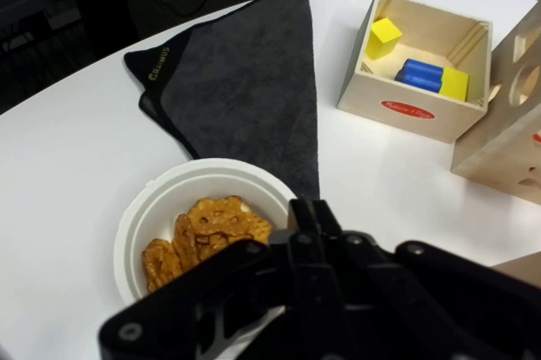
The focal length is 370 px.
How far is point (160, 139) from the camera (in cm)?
38.6
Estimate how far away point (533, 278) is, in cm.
23.2
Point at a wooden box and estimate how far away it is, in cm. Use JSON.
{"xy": [445, 40], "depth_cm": 44.0}
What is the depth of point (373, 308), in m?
0.10
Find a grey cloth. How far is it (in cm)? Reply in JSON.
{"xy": [226, 77], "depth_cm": 41.5}
